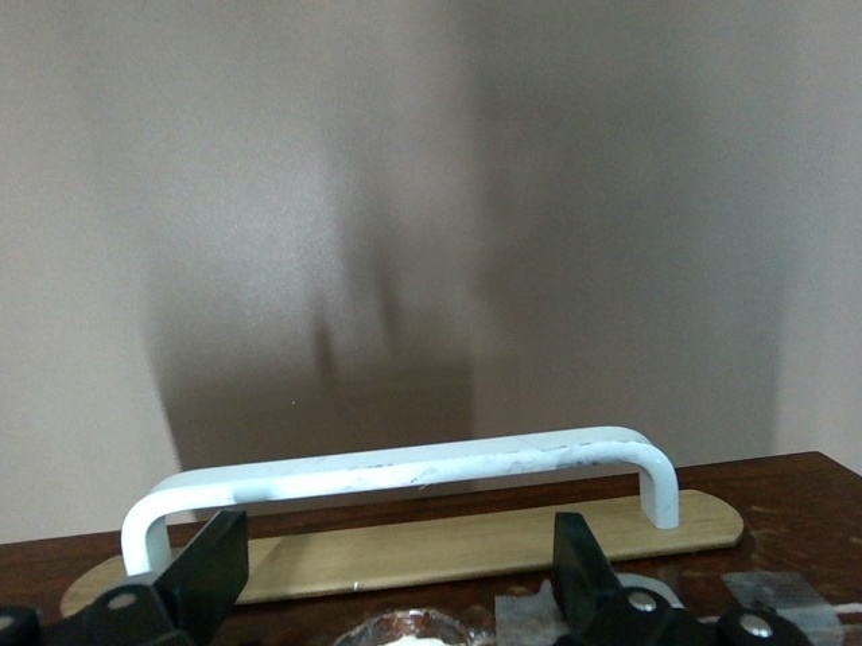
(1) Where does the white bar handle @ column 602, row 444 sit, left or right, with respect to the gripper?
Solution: right
